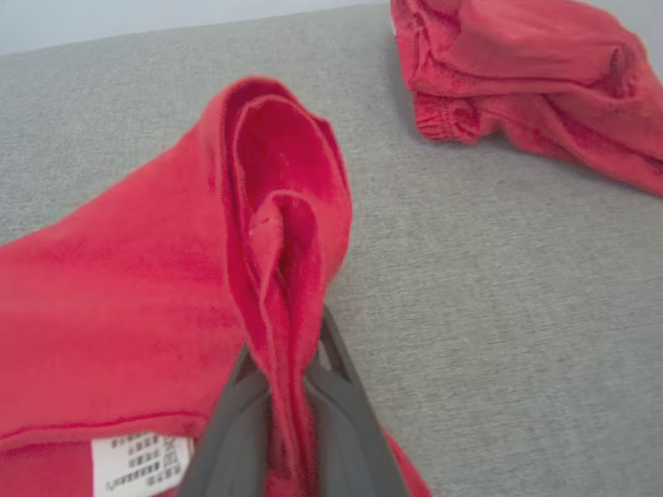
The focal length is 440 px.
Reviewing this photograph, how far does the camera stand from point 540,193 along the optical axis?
214 mm

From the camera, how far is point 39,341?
153 millimetres

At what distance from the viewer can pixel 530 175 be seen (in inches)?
8.71

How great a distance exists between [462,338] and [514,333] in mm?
20

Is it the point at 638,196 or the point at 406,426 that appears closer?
the point at 406,426

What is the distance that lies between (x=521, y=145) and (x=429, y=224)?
0.231 ft

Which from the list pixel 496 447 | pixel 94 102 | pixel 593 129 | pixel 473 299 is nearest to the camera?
pixel 496 447

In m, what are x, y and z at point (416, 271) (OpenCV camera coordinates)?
(0.035, 0.010, 0.183)

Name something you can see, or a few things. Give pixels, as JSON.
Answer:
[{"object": "white label", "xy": [139, 472]}, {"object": "ridge", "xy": [281, 215]}]

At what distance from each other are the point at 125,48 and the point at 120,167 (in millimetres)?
147

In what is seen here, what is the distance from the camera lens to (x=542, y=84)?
199 millimetres

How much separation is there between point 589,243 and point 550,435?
9.2 cm

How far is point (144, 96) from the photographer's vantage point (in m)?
0.27

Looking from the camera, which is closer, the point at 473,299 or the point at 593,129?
the point at 473,299

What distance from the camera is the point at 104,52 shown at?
0.32 meters

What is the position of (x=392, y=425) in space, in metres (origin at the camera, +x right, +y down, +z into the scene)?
(0.021, 0.059, 0.143)

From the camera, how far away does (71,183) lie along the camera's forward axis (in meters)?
0.22

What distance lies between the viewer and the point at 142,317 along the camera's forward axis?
6.15 inches
